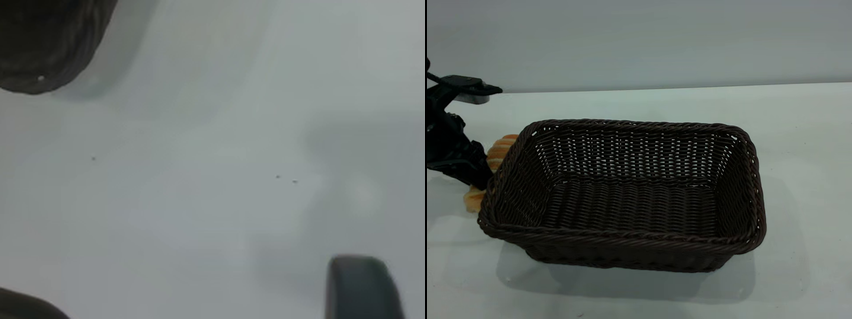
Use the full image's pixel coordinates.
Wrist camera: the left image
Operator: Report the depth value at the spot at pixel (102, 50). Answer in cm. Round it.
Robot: Approx. 51 cm
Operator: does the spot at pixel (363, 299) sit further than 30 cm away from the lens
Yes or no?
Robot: No
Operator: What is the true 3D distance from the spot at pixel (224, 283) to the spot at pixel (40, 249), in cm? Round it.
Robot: Approx. 11 cm
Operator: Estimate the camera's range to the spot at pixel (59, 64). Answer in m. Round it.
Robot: Approx. 0.41 m
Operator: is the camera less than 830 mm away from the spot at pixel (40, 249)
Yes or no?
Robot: Yes
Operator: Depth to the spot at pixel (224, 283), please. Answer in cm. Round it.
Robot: Approx. 51 cm
